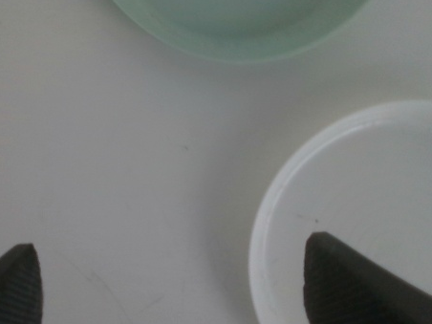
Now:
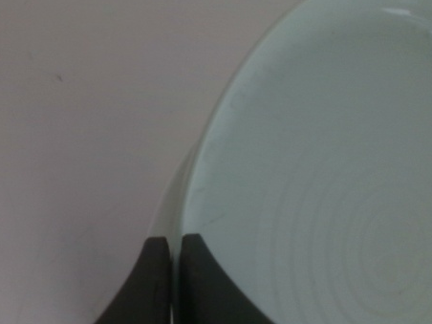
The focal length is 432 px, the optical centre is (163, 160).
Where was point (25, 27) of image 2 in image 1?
[149, 110]
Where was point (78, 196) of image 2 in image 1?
[200, 212]
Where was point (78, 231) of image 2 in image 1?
[203, 234]
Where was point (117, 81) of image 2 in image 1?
[213, 132]
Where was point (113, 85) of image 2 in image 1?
[211, 135]
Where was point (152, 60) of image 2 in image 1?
[235, 112]
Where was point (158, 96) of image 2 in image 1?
[242, 136]
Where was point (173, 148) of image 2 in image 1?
[258, 170]
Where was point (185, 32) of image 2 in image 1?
[256, 85]
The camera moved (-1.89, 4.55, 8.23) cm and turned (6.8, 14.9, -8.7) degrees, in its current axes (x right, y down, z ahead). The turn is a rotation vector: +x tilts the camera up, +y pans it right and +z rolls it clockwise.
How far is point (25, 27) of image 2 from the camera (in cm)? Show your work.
Same point in image 1: (149, 110)
Lens distortion: small
With the camera's turn undone = (149, 110) rotated by (-6.8, -14.9, 8.7) degrees = (38, 150)
Disparity in y = 150 - 27 = 123 px
Pixels from centre = 150 - 160 = -10 px
Depth = (focal length * move down - pixels from centre * move ahead) / disparity = (432 * 4.55 - (-10) * 8.23) / 123 = (1965.6 - (-82.3)) / 123 = 2047.9 / 123 = 16.6 cm
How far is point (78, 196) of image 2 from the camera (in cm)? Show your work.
Same point in image 1: (200, 212)
Lens distortion: small
With the camera's turn undone = (200, 212) rotated by (-6.8, -14.9, 8.7) degrees = (74, 263)
Disparity in y = 263 - 196 = 67 px
Pixels from centre = 263 - 160 = 103 px
Depth = (focal length * move down - pixels from centre * move ahead) / disparity = (432 * 4.55 - 103 * 8.23) / 67 = (1965.6 - 847.69) / 67 = 1117.91 / 67 = 16.7 cm
